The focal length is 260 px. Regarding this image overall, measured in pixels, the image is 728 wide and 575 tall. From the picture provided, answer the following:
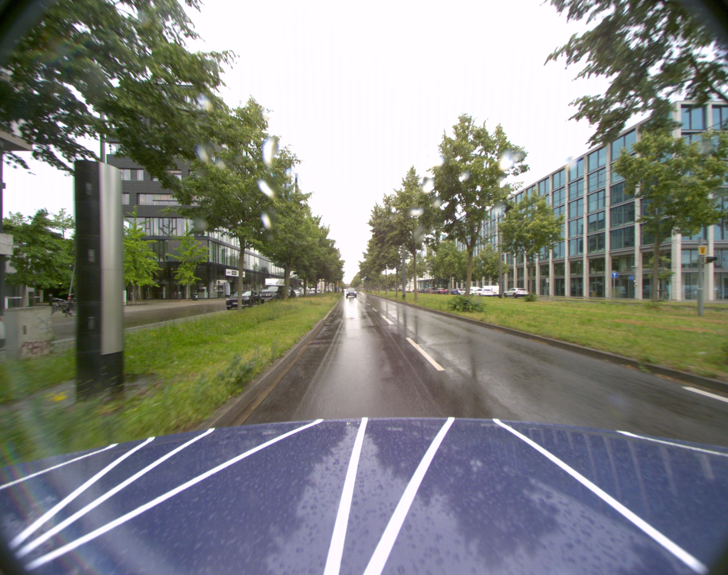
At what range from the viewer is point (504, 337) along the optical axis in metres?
8.23

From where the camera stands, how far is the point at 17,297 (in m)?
22.9

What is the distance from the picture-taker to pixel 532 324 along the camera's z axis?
1167 cm

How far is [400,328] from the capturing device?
11364 mm

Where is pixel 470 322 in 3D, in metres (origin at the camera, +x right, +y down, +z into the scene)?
(4.99, 1.52, 12.19)

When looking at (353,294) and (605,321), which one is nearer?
(605,321)

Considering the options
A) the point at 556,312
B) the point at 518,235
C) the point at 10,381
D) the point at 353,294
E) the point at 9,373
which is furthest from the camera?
the point at 353,294

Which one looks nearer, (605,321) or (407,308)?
(605,321)

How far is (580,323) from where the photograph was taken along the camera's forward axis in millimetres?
11695

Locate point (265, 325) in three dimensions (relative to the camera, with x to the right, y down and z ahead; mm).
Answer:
(-4004, 1427, 10263)

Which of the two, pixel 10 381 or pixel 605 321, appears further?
pixel 605 321

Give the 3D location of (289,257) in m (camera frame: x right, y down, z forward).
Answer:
(-6.80, -2.89, 22.83)

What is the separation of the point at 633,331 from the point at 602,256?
43080mm

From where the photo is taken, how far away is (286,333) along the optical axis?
27.9ft

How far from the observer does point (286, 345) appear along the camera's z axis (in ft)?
22.3

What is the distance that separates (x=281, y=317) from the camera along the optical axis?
12239 mm

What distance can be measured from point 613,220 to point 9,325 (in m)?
59.1

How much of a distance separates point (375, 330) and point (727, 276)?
171ft

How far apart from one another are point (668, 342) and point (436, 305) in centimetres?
1771

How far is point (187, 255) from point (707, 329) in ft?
137

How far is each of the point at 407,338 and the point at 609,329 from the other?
7864 millimetres

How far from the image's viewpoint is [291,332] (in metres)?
8.65

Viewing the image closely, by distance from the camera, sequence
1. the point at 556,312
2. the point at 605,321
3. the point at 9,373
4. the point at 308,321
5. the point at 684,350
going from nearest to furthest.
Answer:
the point at 9,373 < the point at 684,350 < the point at 308,321 < the point at 605,321 < the point at 556,312
